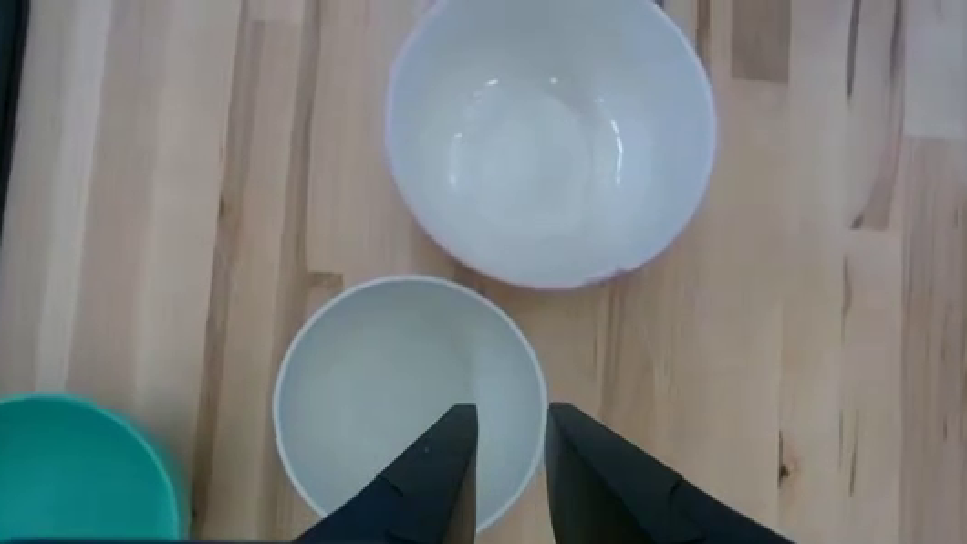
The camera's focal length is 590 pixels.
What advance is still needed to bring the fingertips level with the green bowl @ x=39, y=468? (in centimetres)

About 21.6 cm.

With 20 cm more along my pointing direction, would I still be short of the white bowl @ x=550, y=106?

Yes.

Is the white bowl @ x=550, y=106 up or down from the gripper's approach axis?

In the gripper frame, the vertical direction toward the white bowl @ x=550, y=106 is up.

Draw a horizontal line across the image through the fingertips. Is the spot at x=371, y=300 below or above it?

In the image, the spot at x=371, y=300 is above the fingertips.

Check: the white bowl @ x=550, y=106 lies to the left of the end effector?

No.

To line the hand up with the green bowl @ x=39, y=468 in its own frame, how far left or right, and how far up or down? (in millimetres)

Shift 268 mm to the left and 147 mm down.

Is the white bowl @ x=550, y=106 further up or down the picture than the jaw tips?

In the picture, the white bowl @ x=550, y=106 appears further up.

